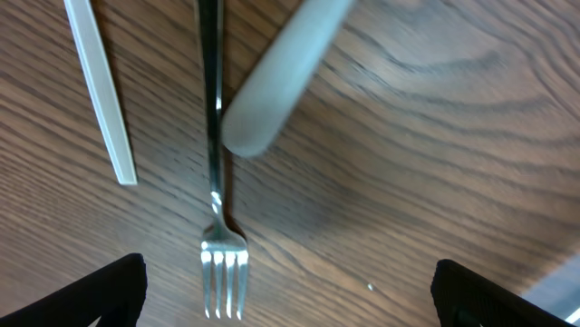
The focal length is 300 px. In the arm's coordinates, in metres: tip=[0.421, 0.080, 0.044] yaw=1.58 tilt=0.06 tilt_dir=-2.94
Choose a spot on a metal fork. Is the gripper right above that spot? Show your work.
Metal fork: pixel (224, 248)
Where the gripper would land: (290, 194)
Gap right in the picture ≈ -0.034 m
Gap up in the picture ≈ -0.033 m
Picture right, in the arm's axes = (cos(yaw), sin(yaw)) = (cos(1.58), sin(1.58)) = (-0.009, 1.000)
Picture up, in the arm's axes = (-sin(yaw), cos(yaw)) = (-1.000, -0.009)
Move = gap right × picture right + gap up × picture up = -0.034 × (-0.009, 1.000) + (-0.033) × (-1.000, -0.009) = (0.033, -0.034) m
Goal = tip + move = (0.421, 0.080) + (0.033, -0.034) = (0.454, 0.046) m
Length of the move = √(0.033² + (-0.034)²) = 0.047 m
Lined up (within 0.02 m)? 0.047 ≥ 0.02, so no
